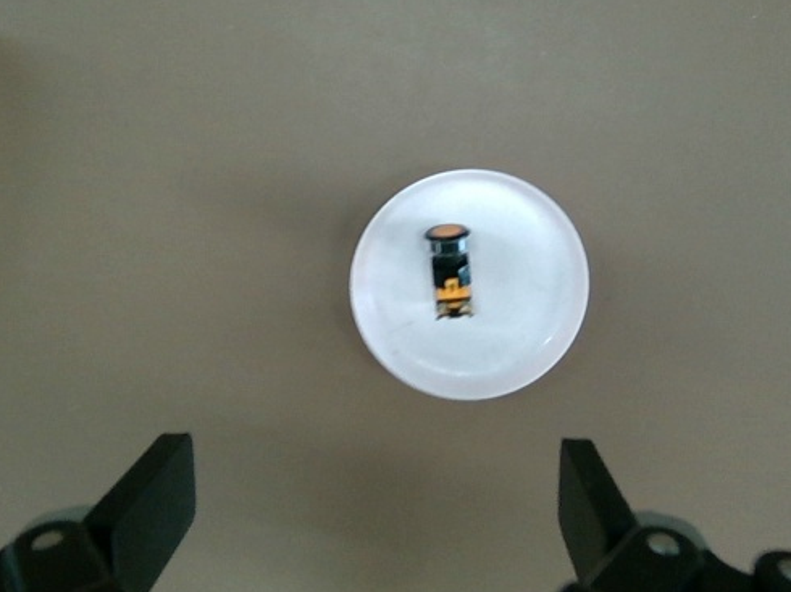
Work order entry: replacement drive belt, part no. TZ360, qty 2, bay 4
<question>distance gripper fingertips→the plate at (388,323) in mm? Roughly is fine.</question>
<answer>341</answer>
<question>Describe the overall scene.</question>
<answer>A round white plate sits on a plain brownish-grey surface, holding a small cylindrical object with dark and orange-yellow colouring. Two black gripper fingers reach in from the bottom corners. Nothing else is on the surface.</answer>
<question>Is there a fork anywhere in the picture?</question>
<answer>No, there isn't.</answer>
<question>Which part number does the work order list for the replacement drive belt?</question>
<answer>The work order lists part number TZ360.</answer>
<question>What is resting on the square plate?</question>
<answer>The plate is round; a small dark and orange-yellow cylinder rests on it.</answer>
